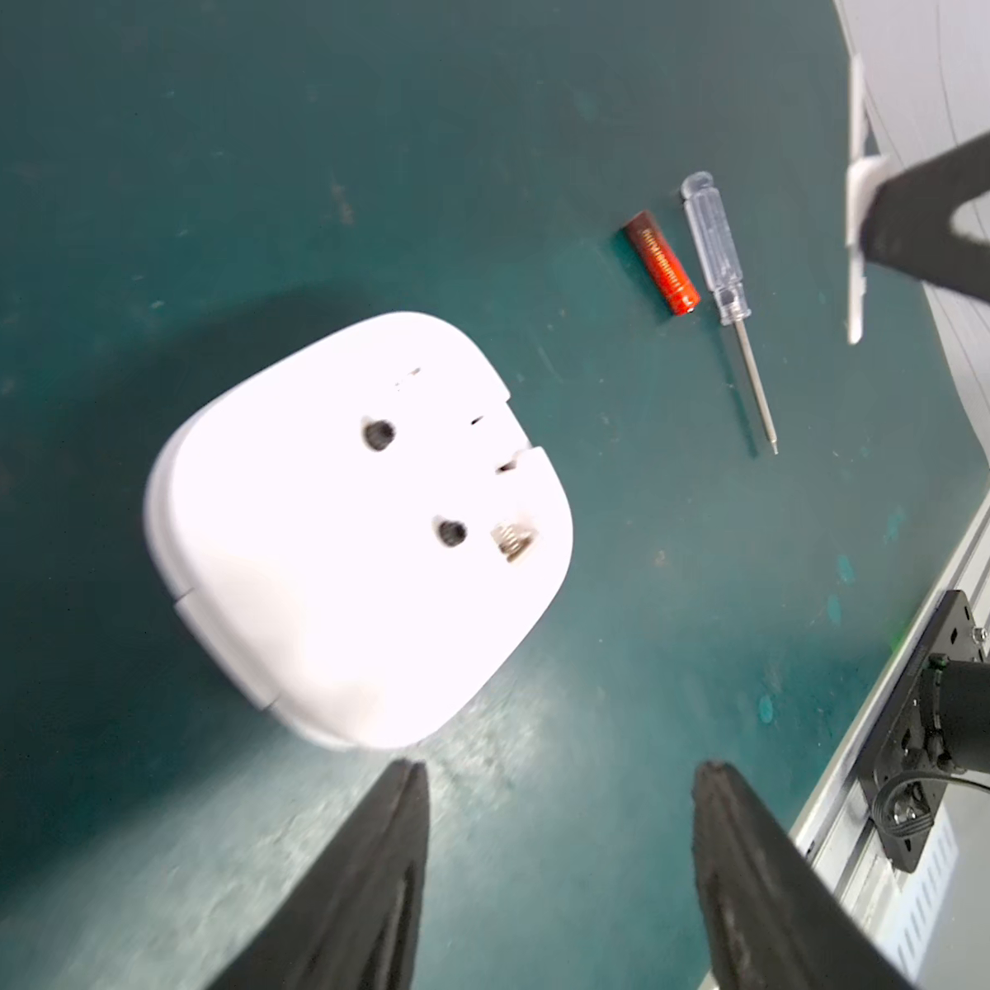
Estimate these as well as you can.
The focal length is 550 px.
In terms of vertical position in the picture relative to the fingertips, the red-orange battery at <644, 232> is further up.
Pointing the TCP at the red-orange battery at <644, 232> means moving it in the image up.
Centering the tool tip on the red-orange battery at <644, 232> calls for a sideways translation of 4 cm to the right.
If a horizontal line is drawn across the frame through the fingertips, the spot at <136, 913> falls below it.
